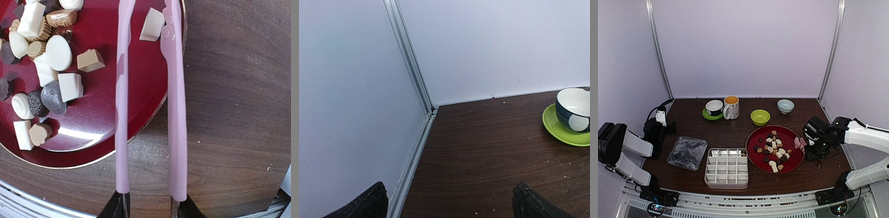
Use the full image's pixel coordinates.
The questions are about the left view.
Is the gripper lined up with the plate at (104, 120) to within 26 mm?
Nope
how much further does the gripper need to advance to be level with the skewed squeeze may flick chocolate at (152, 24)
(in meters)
0.075 m
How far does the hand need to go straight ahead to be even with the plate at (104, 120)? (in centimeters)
7.6 cm
